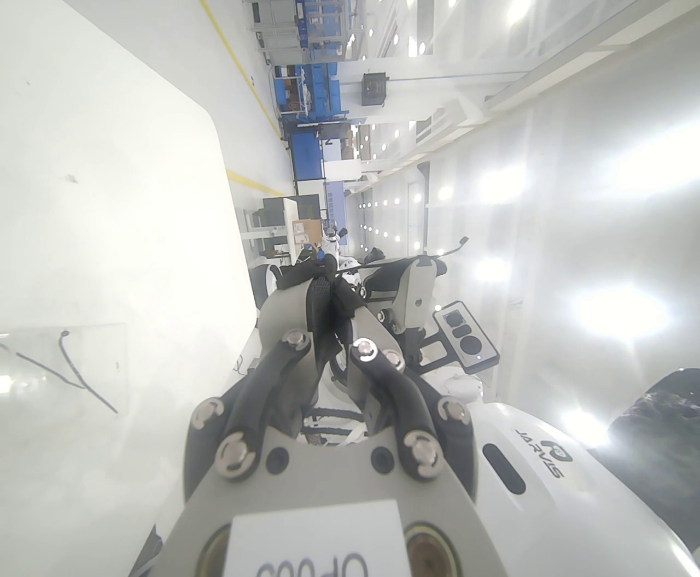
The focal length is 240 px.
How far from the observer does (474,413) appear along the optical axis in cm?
45.3

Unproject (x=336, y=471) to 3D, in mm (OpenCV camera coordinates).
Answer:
(0, 46, 61)

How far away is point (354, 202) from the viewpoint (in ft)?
22.48

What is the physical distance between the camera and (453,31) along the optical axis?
439.9cm

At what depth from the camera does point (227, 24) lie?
277.6 centimetres

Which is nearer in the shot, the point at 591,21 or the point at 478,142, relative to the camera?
the point at 591,21

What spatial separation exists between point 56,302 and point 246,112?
3845mm

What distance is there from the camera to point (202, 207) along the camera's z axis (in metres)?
0.54

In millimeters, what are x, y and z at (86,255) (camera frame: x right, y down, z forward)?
(-273, -34, 266)

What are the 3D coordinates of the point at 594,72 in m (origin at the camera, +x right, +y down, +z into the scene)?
(3.398, -2.816, 3.209)

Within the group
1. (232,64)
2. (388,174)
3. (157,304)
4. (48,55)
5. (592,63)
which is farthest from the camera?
(388,174)

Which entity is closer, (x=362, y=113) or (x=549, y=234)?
(x=549, y=234)

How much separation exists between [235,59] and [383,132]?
4.64 m

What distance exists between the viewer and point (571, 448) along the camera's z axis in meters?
0.35

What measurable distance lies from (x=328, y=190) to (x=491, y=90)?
373.1 centimetres

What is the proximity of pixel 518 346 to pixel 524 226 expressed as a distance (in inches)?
82.18

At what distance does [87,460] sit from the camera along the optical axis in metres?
0.24

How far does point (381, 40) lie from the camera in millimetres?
4791

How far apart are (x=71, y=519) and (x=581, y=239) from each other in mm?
4948

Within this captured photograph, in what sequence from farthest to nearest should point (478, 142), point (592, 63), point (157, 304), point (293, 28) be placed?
point (478, 142)
point (293, 28)
point (592, 63)
point (157, 304)

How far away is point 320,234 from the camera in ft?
7.69

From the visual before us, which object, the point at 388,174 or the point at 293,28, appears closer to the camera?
the point at 293,28

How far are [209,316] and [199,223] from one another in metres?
0.20
